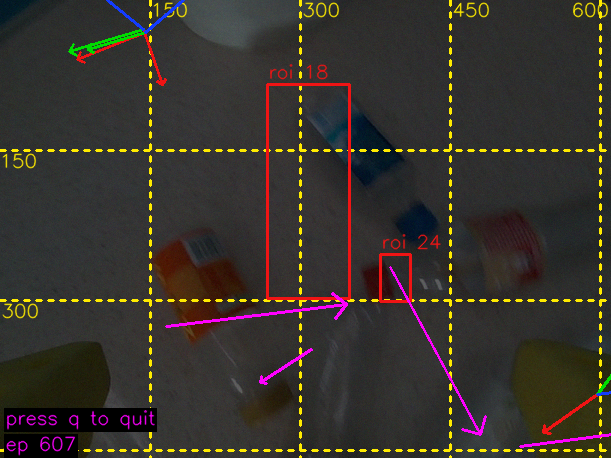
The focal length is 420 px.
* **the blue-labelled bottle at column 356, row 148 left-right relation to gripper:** right
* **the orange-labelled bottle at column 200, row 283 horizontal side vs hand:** left
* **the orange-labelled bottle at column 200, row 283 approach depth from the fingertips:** 0.184 metres
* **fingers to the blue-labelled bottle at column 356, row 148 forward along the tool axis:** 0.266 metres
